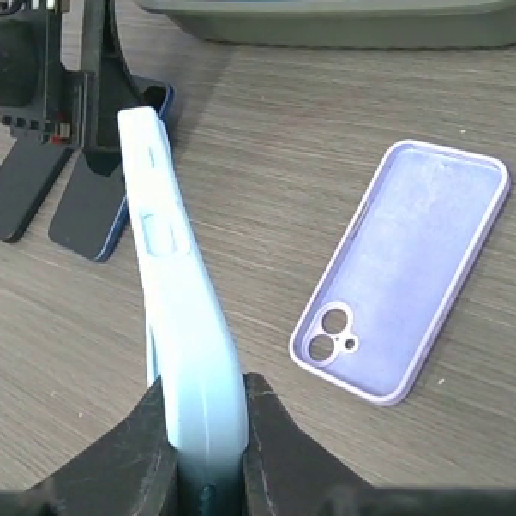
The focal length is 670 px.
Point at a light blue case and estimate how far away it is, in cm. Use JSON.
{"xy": [191, 347], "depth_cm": 10.3}
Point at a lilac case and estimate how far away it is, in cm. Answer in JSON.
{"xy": [372, 318], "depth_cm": 38.1}
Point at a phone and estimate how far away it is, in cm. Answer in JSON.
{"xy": [88, 227], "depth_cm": 52.7}
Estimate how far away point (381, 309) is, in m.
0.380
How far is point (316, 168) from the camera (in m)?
0.442
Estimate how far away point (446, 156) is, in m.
0.391
